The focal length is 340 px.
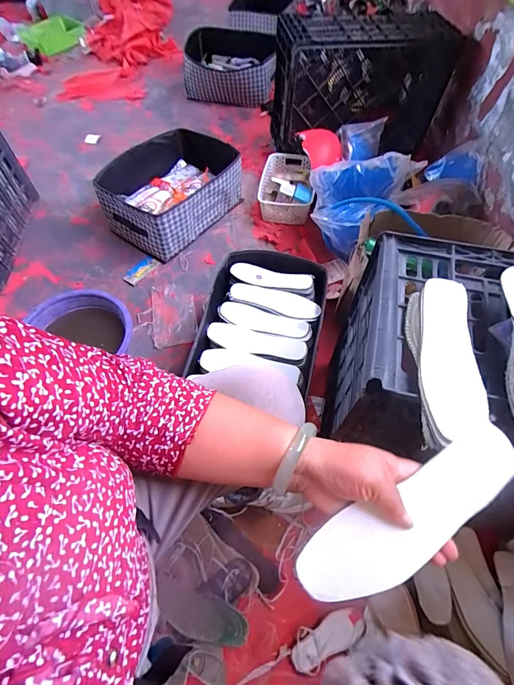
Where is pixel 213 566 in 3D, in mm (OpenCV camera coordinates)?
(-89, 460, 700)

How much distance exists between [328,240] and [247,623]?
983 mm

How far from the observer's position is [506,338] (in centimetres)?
43.9

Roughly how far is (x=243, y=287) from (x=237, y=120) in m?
1.277

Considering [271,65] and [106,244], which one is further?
[271,65]

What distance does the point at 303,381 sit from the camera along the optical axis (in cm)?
74.2

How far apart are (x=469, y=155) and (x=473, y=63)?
410mm

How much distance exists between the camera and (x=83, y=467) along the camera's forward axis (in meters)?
0.276

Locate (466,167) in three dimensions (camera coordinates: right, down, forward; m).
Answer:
(0.656, -0.548, 1.068)

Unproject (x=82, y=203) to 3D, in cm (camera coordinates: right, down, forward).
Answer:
(-69.8, -55.3, 136.1)

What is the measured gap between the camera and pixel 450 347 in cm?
43.2

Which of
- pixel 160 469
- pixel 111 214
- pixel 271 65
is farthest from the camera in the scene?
pixel 271 65

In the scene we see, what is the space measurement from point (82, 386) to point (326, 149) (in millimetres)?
1248

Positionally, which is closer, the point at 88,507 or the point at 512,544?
the point at 88,507

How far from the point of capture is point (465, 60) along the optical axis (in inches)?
46.00

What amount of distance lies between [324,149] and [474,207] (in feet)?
1.746

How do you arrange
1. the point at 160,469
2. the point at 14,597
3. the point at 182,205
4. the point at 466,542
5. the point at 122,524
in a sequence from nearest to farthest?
1. the point at 14,597
2. the point at 122,524
3. the point at 160,469
4. the point at 466,542
5. the point at 182,205

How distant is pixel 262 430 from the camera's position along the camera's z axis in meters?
0.326

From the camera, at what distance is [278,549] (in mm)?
713

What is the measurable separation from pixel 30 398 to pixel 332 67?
1.432 m

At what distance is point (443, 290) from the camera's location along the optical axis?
0.479 m

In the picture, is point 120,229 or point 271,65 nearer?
point 120,229

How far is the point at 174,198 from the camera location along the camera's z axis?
1.245 meters
